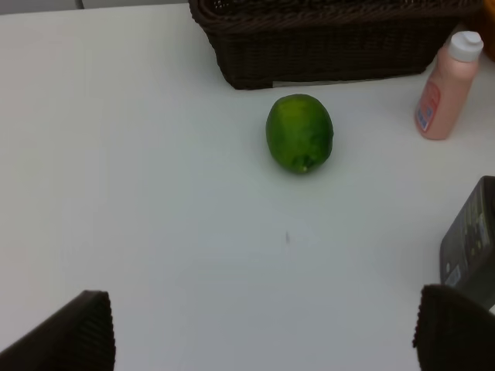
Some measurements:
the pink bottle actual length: 11.0 cm
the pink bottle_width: 3.6 cm
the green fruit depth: 41.8 cm
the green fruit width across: 6.1 cm
